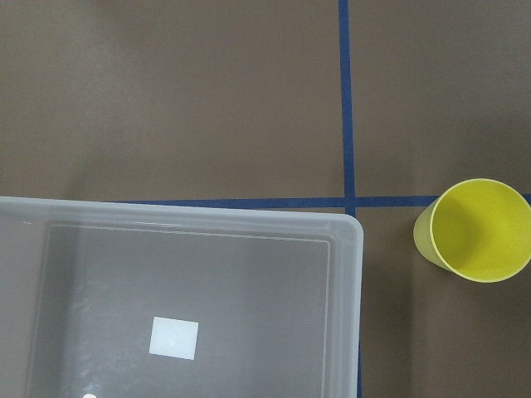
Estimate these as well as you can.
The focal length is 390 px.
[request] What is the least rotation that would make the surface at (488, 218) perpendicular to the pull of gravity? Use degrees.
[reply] About 71°.
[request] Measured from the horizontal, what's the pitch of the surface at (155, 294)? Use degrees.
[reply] About 0°.
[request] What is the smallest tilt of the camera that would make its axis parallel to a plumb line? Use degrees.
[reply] About 7°.
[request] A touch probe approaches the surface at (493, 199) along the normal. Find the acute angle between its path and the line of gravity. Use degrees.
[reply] About 75°.
